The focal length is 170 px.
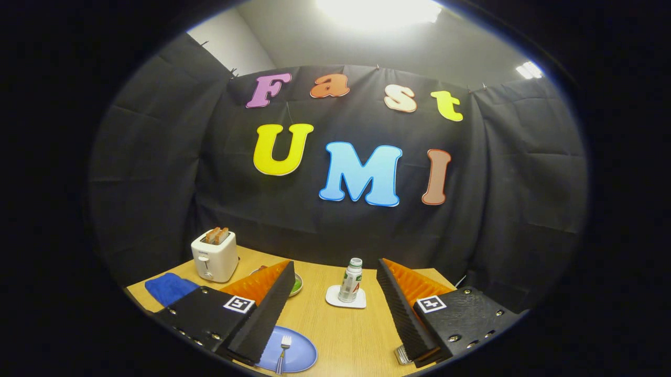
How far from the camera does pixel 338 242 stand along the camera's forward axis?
767 mm

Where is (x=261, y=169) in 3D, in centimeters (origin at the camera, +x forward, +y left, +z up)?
(78.1, 38.4, 14.5)

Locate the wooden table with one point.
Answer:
[341, 330]

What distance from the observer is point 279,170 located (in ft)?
2.534

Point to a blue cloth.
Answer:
[170, 288]

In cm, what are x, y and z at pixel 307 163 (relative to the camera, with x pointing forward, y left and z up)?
(75.9, 14.6, 16.6)

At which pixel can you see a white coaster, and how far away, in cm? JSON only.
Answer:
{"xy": [357, 303], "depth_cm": 46.9}

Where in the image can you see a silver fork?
(284, 346)

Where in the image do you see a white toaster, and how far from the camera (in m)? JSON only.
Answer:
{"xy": [215, 256], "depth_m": 0.421}

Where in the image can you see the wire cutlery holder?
(402, 355)

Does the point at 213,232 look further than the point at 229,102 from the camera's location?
No

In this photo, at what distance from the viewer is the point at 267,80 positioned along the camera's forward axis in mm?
764

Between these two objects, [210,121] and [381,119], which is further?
[210,121]

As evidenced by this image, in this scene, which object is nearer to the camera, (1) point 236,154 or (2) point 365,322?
(2) point 365,322

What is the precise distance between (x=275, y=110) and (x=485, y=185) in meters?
1.198

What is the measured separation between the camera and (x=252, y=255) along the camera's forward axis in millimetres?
752

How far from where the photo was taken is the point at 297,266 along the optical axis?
746mm

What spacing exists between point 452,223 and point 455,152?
0.399 metres

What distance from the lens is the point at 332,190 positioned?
0.752m

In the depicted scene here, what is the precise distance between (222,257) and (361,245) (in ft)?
1.934

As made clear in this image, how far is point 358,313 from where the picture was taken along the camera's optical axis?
0.415 meters

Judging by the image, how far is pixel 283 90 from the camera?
0.756m

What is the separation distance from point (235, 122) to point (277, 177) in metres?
0.506
